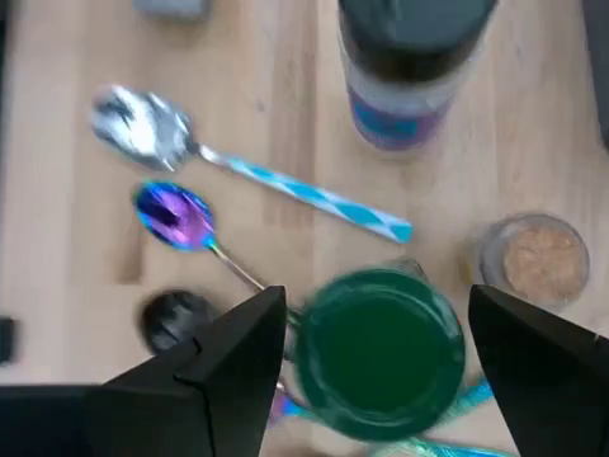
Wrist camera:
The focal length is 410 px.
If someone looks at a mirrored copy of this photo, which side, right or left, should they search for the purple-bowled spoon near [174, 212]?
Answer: right
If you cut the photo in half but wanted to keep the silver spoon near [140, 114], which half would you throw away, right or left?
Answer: right
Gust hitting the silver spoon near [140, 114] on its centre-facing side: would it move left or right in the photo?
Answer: left
